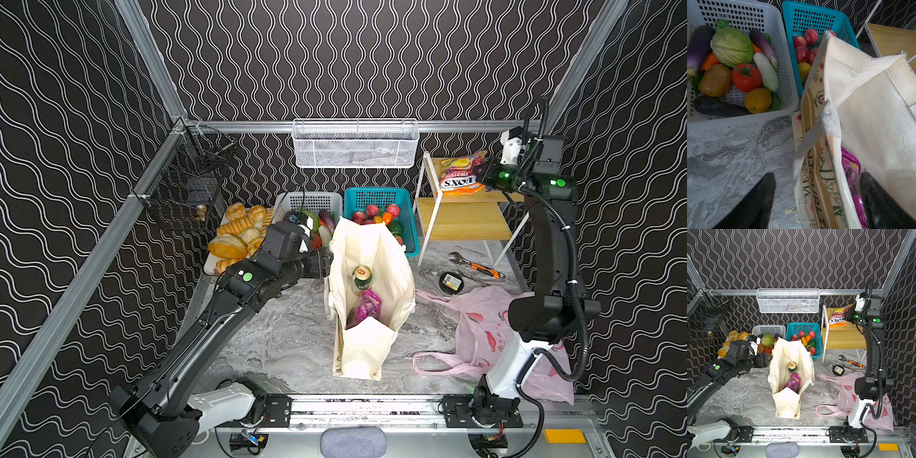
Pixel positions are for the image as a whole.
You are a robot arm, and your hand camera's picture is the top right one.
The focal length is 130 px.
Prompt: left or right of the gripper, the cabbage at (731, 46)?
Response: That's left.

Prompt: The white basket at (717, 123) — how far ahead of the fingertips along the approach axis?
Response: 14.9 cm ahead.

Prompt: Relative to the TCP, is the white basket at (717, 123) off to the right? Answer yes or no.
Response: no

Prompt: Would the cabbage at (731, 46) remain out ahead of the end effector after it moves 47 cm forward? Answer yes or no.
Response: no

